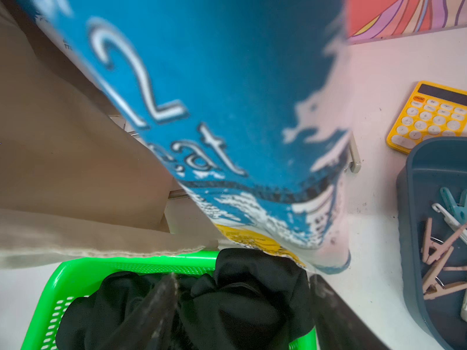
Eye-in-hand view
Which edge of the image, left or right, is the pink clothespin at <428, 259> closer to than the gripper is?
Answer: right
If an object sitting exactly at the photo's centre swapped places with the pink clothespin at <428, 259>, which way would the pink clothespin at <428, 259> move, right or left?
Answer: left
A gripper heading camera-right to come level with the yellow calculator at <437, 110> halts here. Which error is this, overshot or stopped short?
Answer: stopped short
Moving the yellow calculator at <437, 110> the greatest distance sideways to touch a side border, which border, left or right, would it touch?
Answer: left
